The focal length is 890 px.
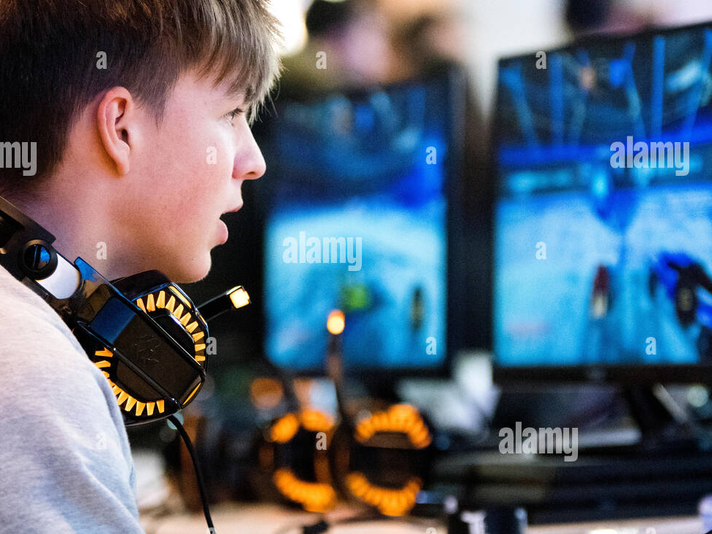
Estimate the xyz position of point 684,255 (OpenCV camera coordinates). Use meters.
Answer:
(0.42, -0.01, 1.16)

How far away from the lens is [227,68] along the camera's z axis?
80cm

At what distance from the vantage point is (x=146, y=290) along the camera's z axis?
73 centimetres

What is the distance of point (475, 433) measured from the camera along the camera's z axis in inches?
57.6

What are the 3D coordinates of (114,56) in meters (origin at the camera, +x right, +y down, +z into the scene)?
(-0.20, -0.18, 0.74)

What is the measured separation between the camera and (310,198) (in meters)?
1.57

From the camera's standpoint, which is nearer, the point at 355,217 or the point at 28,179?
the point at 28,179

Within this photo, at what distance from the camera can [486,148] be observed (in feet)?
5.14

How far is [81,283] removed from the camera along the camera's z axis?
68cm

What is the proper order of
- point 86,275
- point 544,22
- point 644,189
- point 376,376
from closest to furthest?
point 86,275 < point 644,189 < point 376,376 < point 544,22

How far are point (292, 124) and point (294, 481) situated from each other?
0.64 metres

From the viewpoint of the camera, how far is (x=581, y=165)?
49.3 inches

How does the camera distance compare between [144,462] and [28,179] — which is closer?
[28,179]

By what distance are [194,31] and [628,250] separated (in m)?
0.69

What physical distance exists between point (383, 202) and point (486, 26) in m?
2.80

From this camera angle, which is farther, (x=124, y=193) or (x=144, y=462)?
(x=144, y=462)

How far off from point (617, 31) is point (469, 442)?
2.09 feet

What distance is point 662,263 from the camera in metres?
1.17

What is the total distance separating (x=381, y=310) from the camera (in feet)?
4.81

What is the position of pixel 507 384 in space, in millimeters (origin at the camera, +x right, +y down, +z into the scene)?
(225, 174, 1318)

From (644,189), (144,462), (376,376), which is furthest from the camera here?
(144,462)

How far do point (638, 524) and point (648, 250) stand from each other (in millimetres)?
352

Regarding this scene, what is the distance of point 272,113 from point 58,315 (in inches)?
25.8
